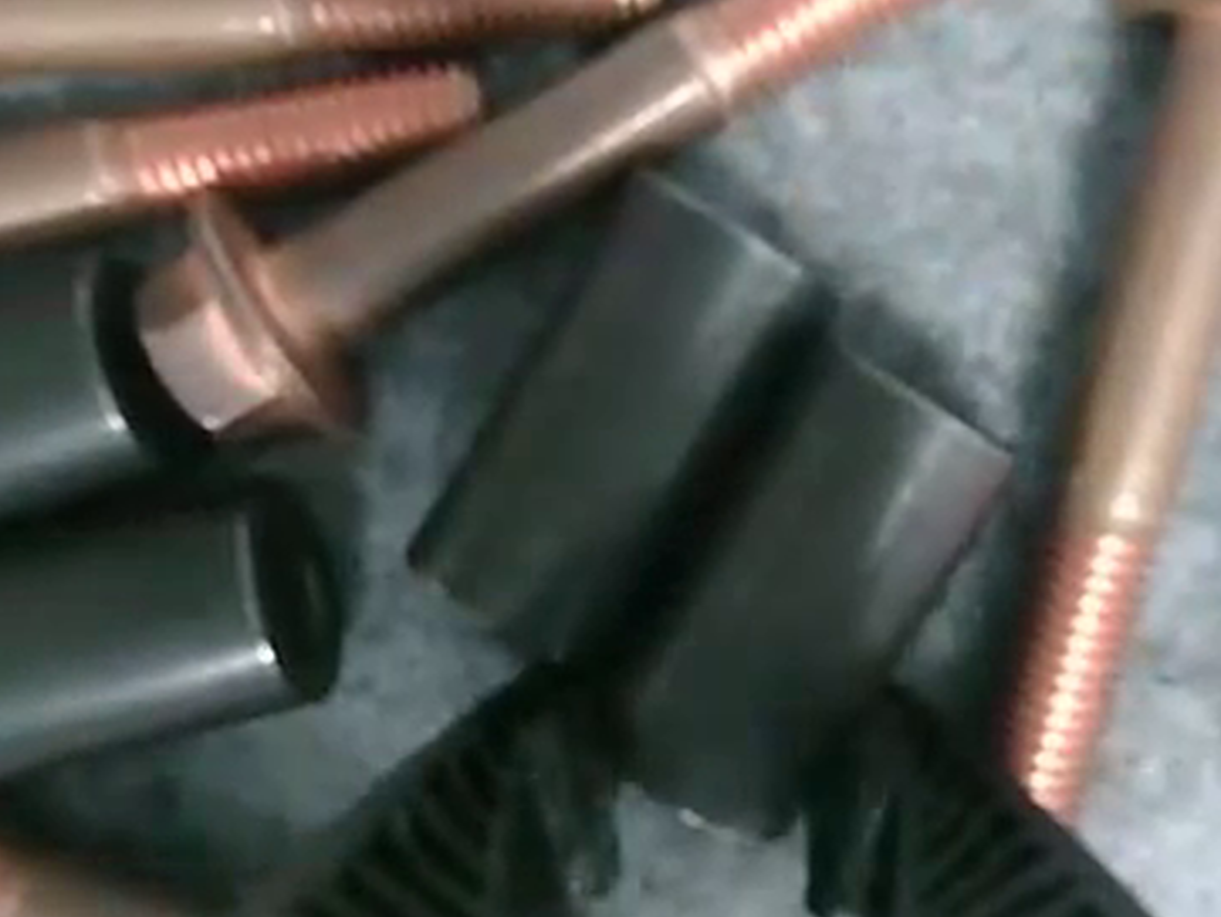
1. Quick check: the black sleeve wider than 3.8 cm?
no
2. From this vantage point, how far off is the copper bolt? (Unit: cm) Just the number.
11.8
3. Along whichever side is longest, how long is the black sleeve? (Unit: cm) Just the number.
3.6
